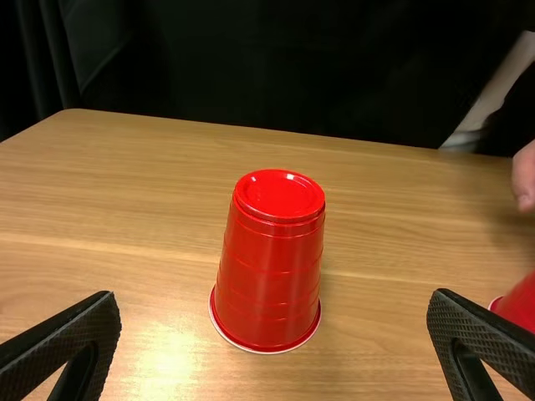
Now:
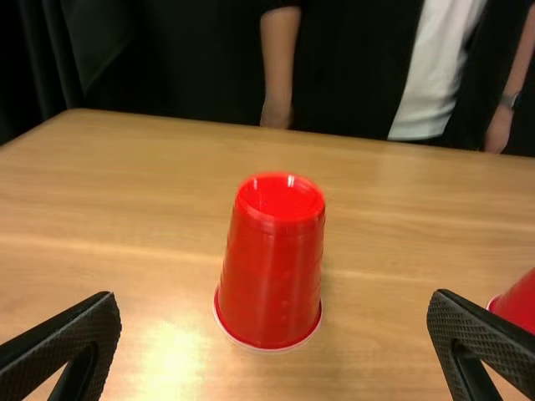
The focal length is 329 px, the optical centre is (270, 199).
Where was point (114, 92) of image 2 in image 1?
[111, 92]
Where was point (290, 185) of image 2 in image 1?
[289, 182]
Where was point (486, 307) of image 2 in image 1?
[488, 308]
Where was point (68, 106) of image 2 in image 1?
[64, 105]
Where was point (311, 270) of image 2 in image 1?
[310, 269]
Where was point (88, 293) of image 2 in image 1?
[84, 293]
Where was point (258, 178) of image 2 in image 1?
[257, 175]
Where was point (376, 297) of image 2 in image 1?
[376, 299]
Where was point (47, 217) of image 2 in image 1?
[40, 216]
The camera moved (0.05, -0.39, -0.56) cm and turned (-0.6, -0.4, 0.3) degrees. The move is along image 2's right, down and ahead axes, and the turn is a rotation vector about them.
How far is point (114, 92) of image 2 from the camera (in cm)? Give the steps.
Match in image 1: (111, 92)
Lens distortion: small
Corrected for the turn = (111, 92) rotated by (0.6, 0.4, -0.3) degrees = (113, 89)
Shift in y = 89 - 92 = -3 px, too small to triangulate
Estimated depth ~ 66.5 cm
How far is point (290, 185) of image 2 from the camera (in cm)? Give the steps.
Match in image 1: (289, 182)
Lens distortion: small
Corrected for the turn = (289, 182) rotated by (0.6, 0.4, -0.3) degrees = (291, 178)
Shift in y = 178 - 185 = -7 px, too small to triangulate
Estimated depth ~ 23.3 cm
